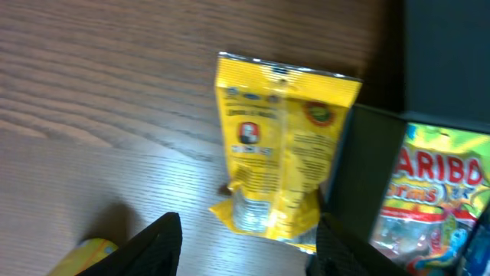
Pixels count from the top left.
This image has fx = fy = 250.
What would it take, sideways and vertically, for the arm to point at the yellow packet at pixel (285, 103) (inches)? Answer in a sentence.
=> For a straight-on approach to the yellow packet at pixel (285, 103), shift the end effector 1.2 inches right and 0.4 inches up.
What's the forward offset of the yellow packet at pixel (285, 103) from the fingertips along the tool axis (inches)? Answer in a sentence.
=> Projected onto the approach axis, the distance from the fingertips to the yellow packet at pixel (285, 103) comes to 4.7 inches.
